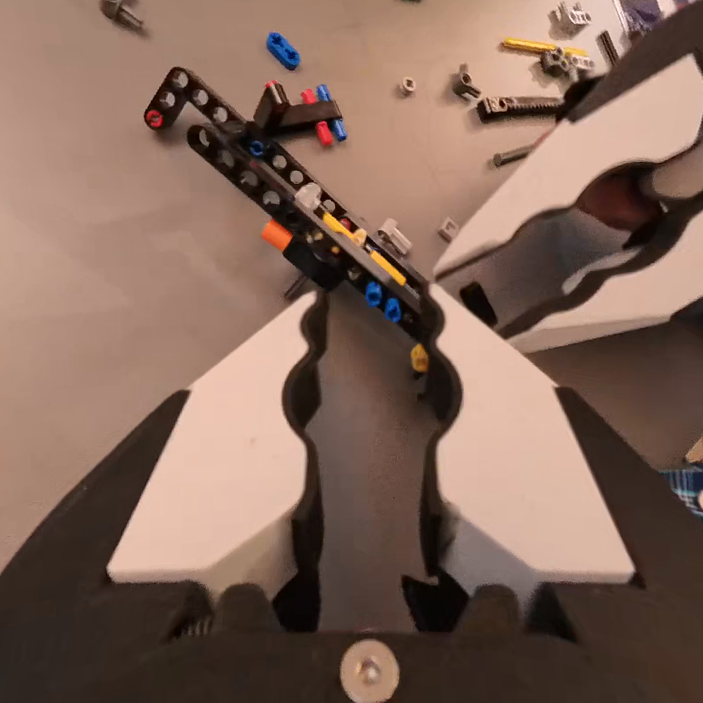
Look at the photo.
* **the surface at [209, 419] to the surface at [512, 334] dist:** 4.6 inches
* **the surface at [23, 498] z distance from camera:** 5.7 inches
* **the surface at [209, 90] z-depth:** 6.1 inches
